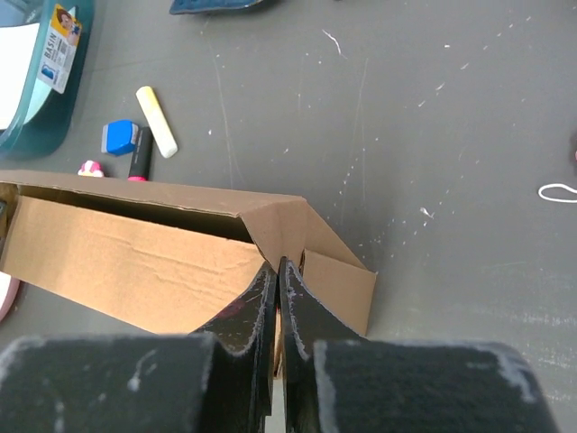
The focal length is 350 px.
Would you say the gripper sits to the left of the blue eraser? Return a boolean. false
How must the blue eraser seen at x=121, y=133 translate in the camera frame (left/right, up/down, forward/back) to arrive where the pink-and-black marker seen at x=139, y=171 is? 34mm to the right, then 56mm down, then 20mm back
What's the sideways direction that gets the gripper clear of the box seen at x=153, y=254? right
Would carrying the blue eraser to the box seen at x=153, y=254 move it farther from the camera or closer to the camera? closer
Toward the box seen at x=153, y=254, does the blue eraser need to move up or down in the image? down
